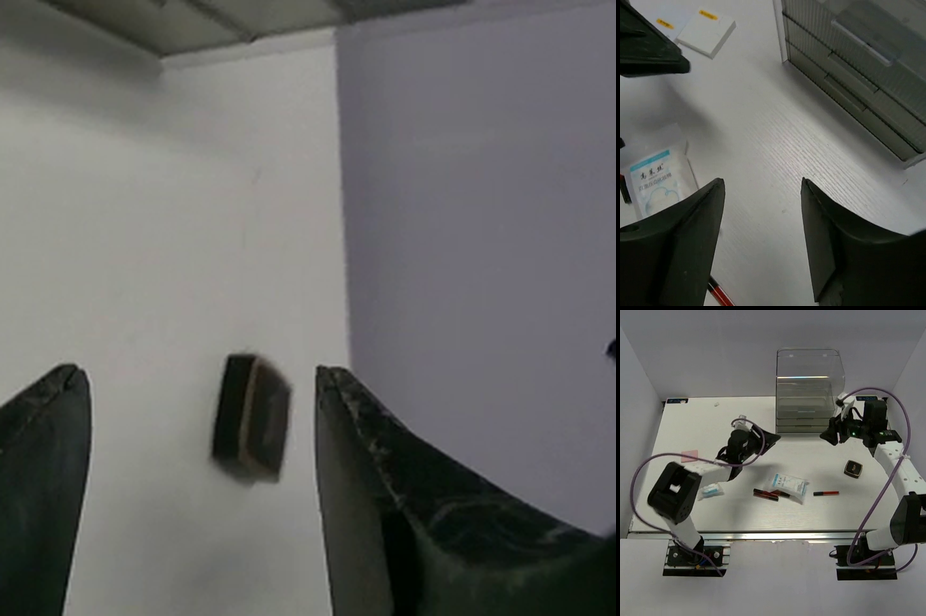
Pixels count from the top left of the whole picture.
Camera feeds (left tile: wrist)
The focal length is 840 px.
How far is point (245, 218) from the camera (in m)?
0.516
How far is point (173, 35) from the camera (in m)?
0.391
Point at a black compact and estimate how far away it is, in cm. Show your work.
Pixel: (250, 416)
Edges: (243, 478), (261, 357)
Span in the image = sqrt((261 - 243)^2 + (478 - 357)^2) = 122 px
Actual span ≈ 6.9 cm
Distance from the camera = focal length * actual span / span in the image = 840 * 6.9 / 122 = 47.5 cm
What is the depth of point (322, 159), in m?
0.646
